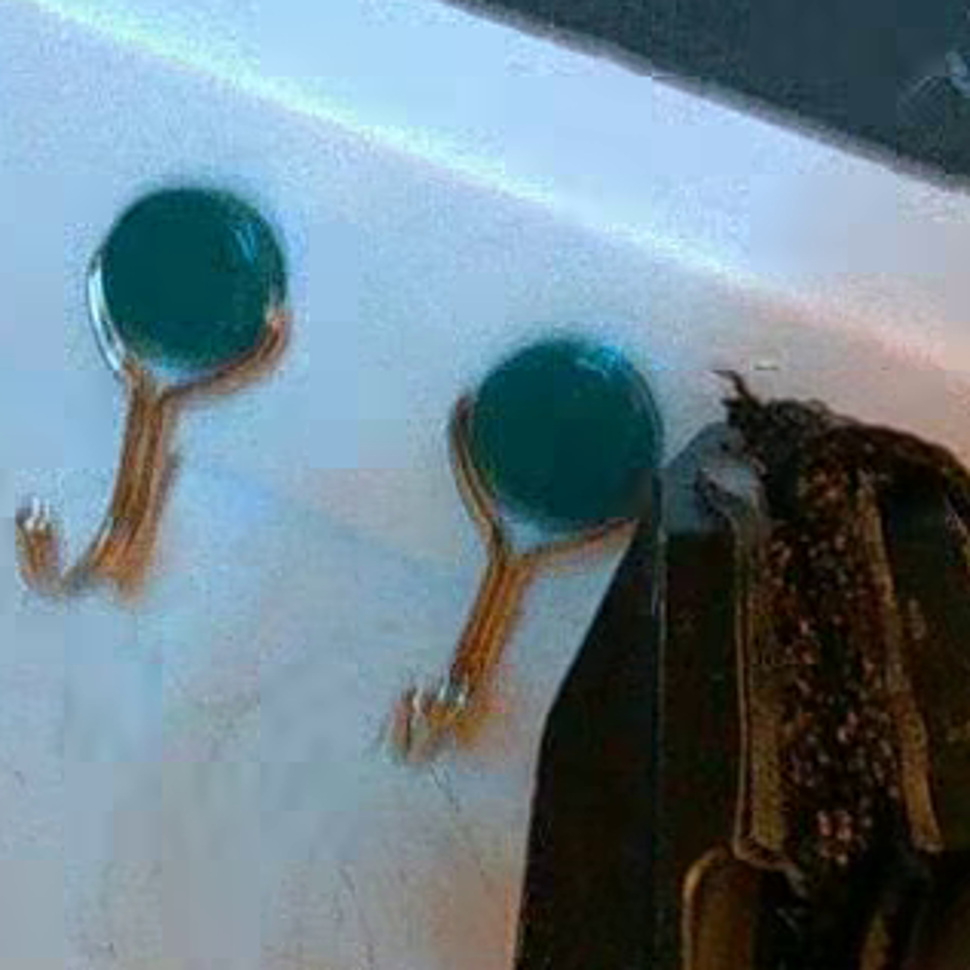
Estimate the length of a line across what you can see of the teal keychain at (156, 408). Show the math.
True span ≈ 4.5 cm
Edges: (106, 582), (219, 195)
Span in pixels = sqrt((219 - 106)^2 + (582 - 195)^2) = 403 px
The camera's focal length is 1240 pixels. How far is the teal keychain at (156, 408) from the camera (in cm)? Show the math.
Distance = focal length * true span / span in pixels = 1240 * 4.5 / 403 = 13.8 cm
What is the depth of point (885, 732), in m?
0.072
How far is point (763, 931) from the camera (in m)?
0.068
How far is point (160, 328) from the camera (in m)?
0.132
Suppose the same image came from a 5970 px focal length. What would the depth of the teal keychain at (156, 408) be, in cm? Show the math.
Distance = focal length * true span / span in pixels = 5970 * 4.5 / 403 = 66.7 cm
